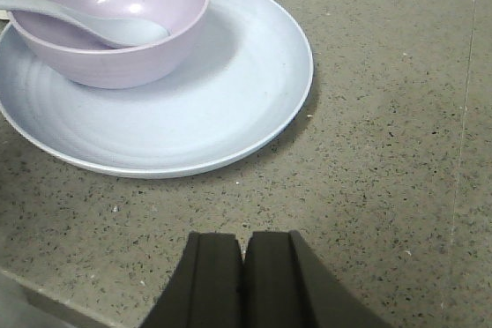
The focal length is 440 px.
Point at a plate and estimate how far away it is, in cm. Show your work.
Position in the image: (189, 123)
Endpoints: (10, 123), (309, 46)
Apparent size = √((309 − 10)² + (123 − 46)²) = 309 px
Actual size ≈ 20.8 cm
Distance = focal length × actual size / apparent size = 440 × 20.8 / 309 = 29.6 cm
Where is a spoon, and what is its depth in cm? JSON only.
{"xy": [115, 32], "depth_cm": 33.7}
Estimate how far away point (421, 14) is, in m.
0.425
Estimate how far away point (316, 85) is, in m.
0.344
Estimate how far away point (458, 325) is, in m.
0.235
